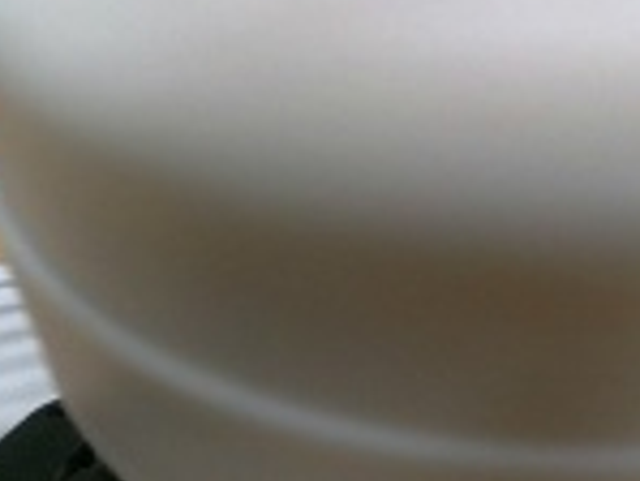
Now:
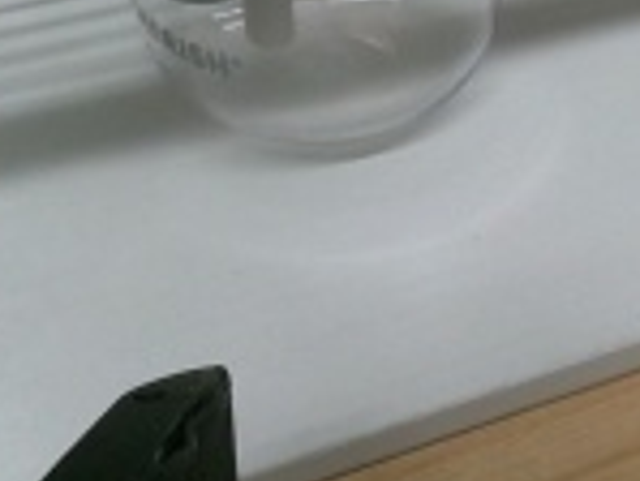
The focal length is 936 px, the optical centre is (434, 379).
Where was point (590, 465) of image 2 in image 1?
out of view
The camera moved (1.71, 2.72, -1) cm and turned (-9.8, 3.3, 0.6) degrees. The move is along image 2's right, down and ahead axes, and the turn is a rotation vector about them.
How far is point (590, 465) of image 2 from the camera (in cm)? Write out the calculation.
Match in image 1: out of view, so can't triangulate
Estimated depth: about 16.7 cm
